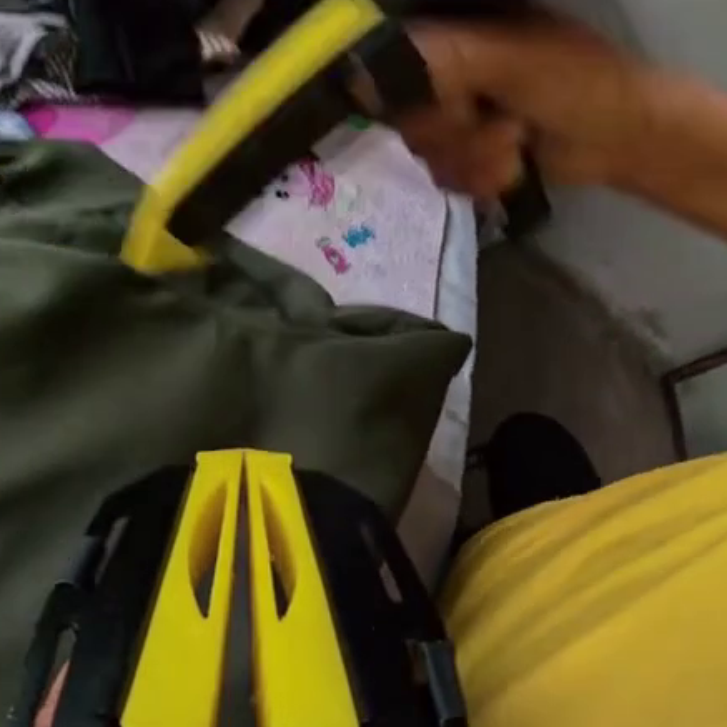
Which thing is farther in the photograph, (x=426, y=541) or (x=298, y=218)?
(x=298, y=218)

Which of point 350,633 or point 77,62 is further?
point 77,62

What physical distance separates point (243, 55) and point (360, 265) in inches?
17.76

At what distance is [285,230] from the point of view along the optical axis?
0.483 metres

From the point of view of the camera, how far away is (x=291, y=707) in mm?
56

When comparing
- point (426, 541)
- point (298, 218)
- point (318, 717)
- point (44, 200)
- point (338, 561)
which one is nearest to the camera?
point (318, 717)

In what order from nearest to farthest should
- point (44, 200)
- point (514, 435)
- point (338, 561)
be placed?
point (338, 561) → point (44, 200) → point (514, 435)

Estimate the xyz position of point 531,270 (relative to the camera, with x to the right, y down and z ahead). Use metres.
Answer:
(0.828, -0.466, 2.298)

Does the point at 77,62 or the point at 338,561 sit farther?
the point at 77,62

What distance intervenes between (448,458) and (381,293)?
17.7 centimetres

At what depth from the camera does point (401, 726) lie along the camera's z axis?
57mm

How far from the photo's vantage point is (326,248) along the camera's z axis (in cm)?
49.4

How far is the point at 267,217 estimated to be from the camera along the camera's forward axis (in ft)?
1.589

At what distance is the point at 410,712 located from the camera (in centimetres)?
6.0

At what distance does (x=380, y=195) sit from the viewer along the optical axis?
592 millimetres

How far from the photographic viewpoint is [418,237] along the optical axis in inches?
22.73

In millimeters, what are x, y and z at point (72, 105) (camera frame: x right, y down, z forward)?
(-325, -343, 469)

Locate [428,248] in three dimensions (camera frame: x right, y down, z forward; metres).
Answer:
(0.081, -0.137, 0.573)

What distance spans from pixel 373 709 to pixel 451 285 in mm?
530

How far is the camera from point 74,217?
0.238 m

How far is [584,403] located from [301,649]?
2.221m

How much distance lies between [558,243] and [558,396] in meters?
0.797

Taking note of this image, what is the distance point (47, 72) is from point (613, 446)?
7.521 ft
